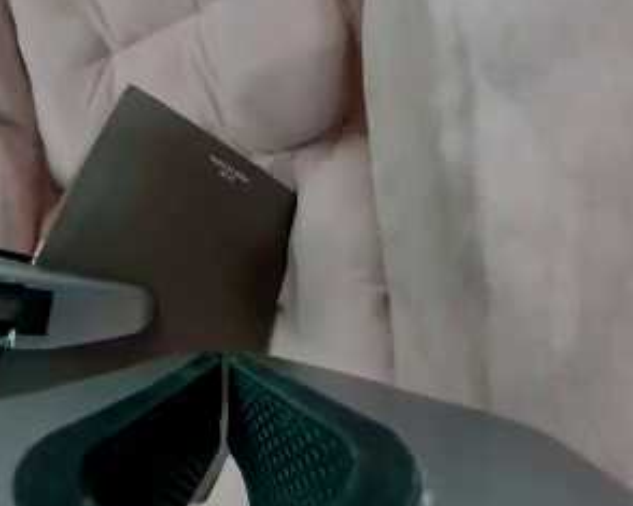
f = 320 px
Q: Report the point-to-point distance between the spot at (334, 26) and the spot at (171, 214). In cm, please.
A: 16.6 centimetres
Q: I want to know how far the spot at (334, 26) is from the camera. In cm, please.
A: 19.2 centimetres
Q: Tell me how far into the scene the spot at (315, 156) sits, measured from the camera. In cm, please.
A: 23.2 centimetres
Q: Depth reading at the spot at (63, 166), in cm?
A: 26.6 centimetres
Q: Between the spot at (244, 188) and the spot at (171, 214), which is further from where the shot was taken?
A: the spot at (244, 188)
Q: Depth reading at the spot at (324, 311), in cm?
A: 19.1 centimetres
